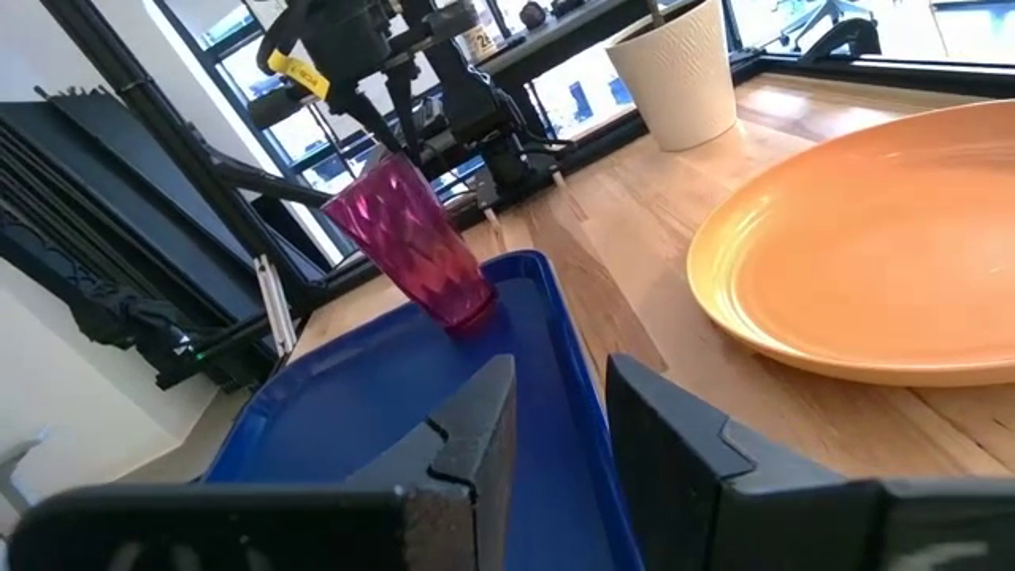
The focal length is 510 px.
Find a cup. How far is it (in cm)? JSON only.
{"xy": [386, 211], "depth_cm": 41.7}
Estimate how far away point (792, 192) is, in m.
0.387
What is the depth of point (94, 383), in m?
2.649
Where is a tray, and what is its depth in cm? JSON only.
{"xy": [346, 398], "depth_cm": 50.0}
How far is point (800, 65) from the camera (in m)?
0.627
